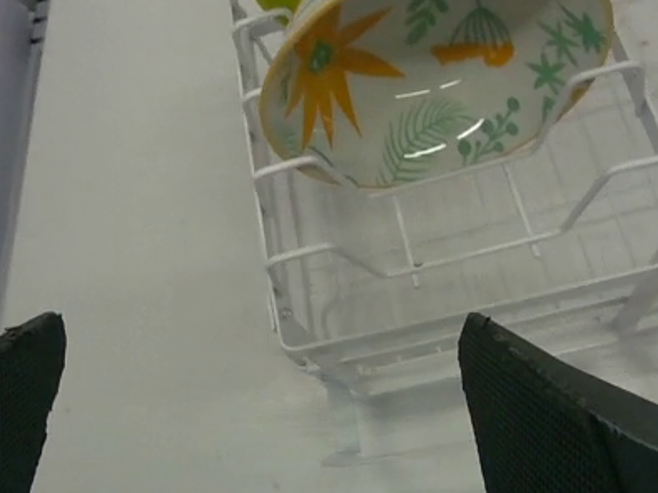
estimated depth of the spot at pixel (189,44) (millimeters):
635
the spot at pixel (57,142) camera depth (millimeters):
636
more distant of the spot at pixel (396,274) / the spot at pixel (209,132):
spot at pixel (209,132)
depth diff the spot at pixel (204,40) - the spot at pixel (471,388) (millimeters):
489
